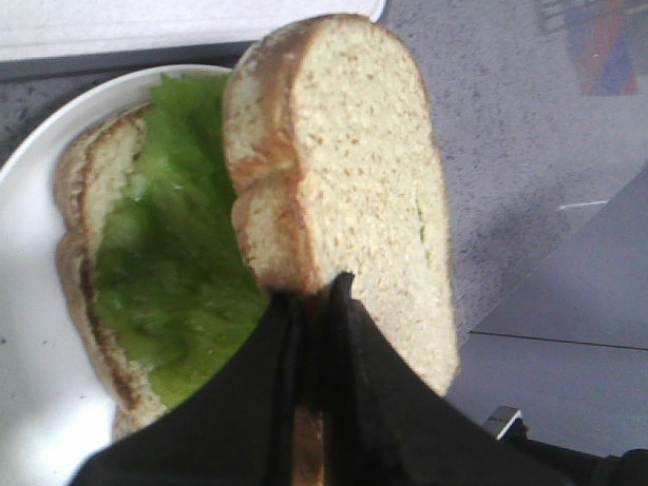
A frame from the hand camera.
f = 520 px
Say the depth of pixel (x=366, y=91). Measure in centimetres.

About 14.2 centimetres.

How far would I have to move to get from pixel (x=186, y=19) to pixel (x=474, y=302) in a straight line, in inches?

Somewhere around 9.7 inches.

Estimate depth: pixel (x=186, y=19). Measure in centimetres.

It's roughly 20.5 centimetres from the lens.

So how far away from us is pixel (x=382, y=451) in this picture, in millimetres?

About 65 millimetres from the camera.

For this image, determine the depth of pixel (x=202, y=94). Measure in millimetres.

Its depth is about 175 millimetres.

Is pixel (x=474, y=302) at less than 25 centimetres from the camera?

no

